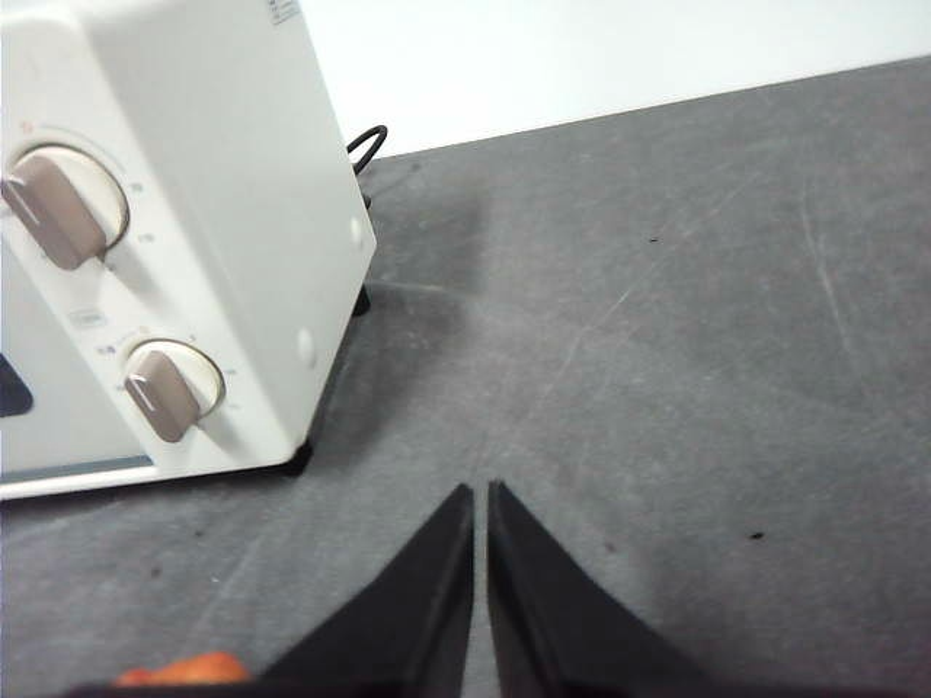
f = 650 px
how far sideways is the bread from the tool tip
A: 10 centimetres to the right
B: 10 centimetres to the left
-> B
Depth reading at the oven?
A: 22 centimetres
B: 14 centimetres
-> A
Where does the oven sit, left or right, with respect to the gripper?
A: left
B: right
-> A
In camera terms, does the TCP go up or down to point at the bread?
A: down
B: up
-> A
